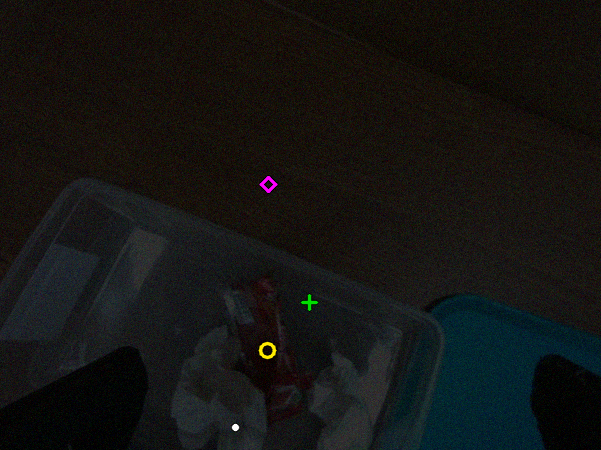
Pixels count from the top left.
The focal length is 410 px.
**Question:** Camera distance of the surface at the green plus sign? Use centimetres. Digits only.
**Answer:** 39.7

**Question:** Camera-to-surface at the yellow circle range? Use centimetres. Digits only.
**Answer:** 35.7

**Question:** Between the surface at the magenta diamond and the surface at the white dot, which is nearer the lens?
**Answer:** surface at the white dot

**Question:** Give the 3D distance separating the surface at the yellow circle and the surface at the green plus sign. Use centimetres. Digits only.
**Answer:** 6.4

